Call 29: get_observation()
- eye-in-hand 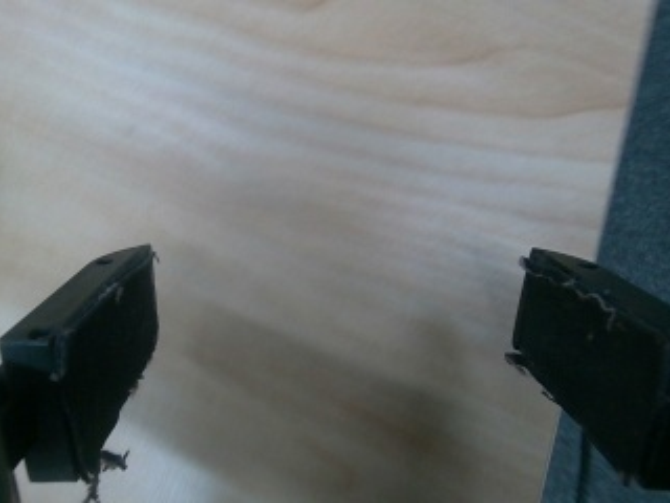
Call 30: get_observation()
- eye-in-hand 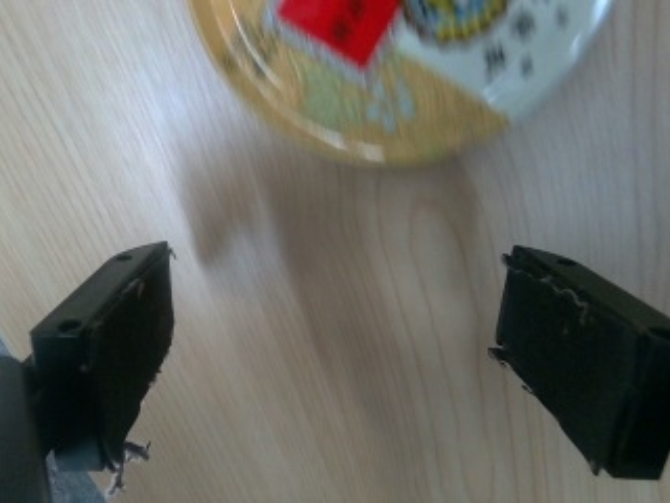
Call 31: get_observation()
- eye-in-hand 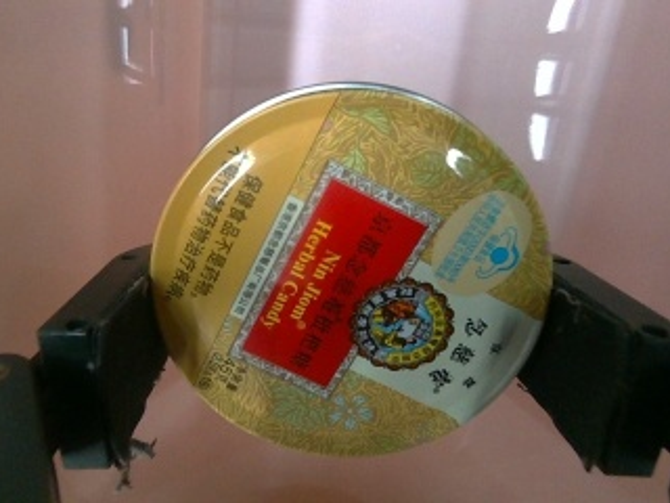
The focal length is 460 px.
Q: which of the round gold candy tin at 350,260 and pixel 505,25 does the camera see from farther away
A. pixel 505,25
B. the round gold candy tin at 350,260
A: A
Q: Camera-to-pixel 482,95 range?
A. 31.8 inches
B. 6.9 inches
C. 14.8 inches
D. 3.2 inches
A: B
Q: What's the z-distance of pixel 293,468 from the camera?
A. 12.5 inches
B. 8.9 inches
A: B
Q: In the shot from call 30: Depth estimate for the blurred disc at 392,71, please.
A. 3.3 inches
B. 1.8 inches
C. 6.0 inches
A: A
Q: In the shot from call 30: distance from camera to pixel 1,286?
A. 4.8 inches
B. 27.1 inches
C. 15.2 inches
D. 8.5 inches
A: A
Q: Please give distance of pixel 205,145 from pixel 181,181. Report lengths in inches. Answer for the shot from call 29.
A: 0.5 inches.
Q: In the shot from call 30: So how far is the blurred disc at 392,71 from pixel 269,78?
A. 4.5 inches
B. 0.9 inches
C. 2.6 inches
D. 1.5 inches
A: B
